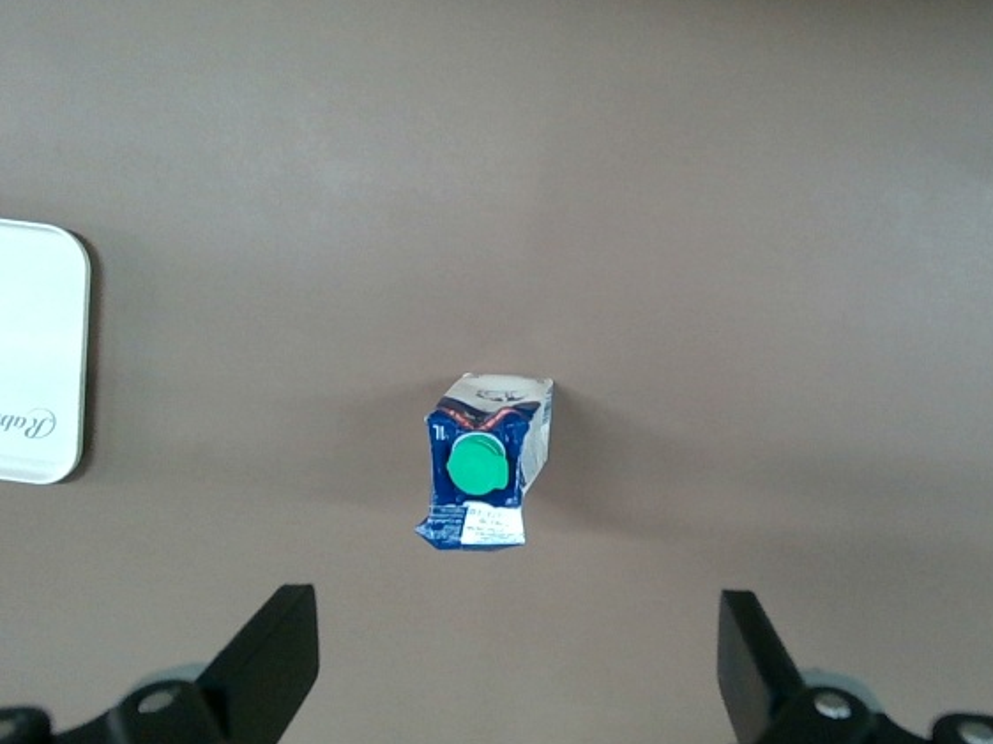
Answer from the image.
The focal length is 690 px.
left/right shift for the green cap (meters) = 0.04 left
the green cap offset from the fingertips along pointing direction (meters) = 0.24
